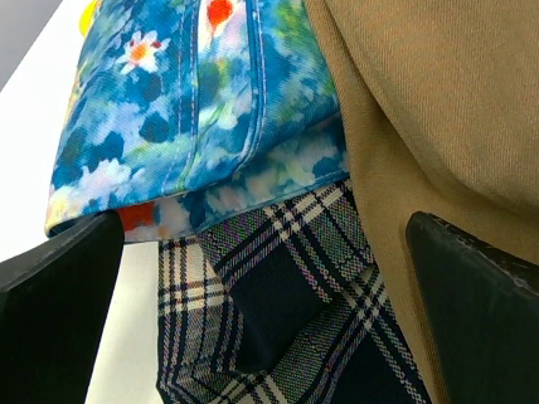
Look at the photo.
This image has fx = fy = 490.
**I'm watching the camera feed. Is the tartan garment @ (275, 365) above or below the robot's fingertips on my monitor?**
below

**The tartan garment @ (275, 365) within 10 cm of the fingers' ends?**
yes

